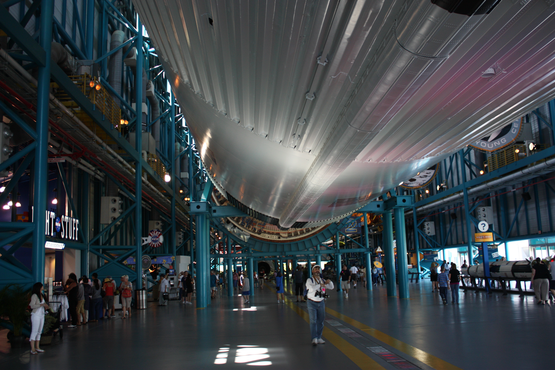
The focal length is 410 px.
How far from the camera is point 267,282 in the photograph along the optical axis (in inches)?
1983

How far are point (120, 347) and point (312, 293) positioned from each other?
3.90 metres

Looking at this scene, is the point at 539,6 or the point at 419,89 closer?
the point at 539,6

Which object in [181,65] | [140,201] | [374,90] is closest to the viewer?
[374,90]

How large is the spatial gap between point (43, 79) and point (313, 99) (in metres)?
6.77

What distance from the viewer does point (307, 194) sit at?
10.1 m

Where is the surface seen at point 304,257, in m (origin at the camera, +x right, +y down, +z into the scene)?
(2.17, 5.89, 33.62)

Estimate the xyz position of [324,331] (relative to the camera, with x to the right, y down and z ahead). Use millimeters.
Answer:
(985, 3059, 8656)

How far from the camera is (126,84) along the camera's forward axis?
88.5 feet

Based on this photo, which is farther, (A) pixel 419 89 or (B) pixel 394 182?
(B) pixel 394 182

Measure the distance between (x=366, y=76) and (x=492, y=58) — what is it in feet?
7.77

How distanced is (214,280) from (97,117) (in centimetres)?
1415

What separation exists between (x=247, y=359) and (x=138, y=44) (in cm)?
1893

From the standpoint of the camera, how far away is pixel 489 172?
89.5ft

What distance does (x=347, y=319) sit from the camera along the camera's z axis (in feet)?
34.8

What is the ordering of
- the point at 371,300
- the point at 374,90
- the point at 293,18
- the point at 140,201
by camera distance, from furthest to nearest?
the point at 140,201 > the point at 371,300 > the point at 293,18 > the point at 374,90

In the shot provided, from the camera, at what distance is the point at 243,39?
20.9ft

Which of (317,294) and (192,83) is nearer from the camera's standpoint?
(317,294)

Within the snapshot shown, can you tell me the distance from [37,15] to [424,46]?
1644cm

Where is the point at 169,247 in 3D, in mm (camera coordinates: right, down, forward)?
(-9458, 5436, 36281)

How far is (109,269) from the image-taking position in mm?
18641

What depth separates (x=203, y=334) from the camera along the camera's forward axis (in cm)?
923

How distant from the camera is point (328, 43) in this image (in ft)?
19.0
